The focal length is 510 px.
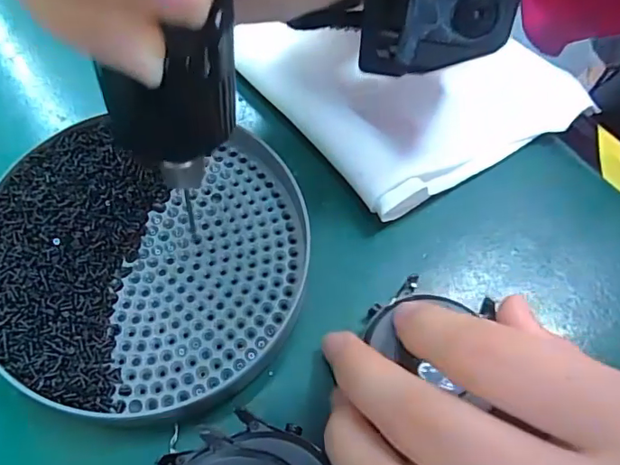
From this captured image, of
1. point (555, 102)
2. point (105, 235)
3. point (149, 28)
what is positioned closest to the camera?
point (149, 28)

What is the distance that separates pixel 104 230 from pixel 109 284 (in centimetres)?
2.0

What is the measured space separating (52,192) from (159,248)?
0.140 feet

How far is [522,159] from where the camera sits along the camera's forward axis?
0.213 m

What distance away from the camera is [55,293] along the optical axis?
0.157m

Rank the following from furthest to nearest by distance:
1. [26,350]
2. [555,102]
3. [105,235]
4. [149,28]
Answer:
[555,102], [105,235], [26,350], [149,28]

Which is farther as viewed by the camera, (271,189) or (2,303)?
(271,189)

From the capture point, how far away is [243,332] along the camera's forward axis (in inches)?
6.44

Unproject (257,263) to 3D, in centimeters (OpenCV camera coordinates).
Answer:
(-1.9, 1.1, 17.6)

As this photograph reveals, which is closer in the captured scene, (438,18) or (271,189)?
(438,18)

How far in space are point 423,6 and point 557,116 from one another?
9.6 centimetres

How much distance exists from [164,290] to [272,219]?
46 mm

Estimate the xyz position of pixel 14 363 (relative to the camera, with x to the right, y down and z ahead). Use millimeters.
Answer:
(-90, 40, 143)

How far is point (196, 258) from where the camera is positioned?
0.576 ft

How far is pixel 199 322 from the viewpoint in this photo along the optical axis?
0.539 ft

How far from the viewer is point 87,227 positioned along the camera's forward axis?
0.561 ft

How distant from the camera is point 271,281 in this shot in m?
0.173

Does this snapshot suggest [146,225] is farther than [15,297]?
Yes

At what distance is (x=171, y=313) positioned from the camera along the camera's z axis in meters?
0.165

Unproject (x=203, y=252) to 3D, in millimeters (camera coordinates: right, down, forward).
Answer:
(-39, 7, 177)

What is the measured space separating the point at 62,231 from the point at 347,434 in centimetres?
11.5

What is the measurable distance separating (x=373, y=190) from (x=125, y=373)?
104 mm

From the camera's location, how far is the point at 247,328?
165mm
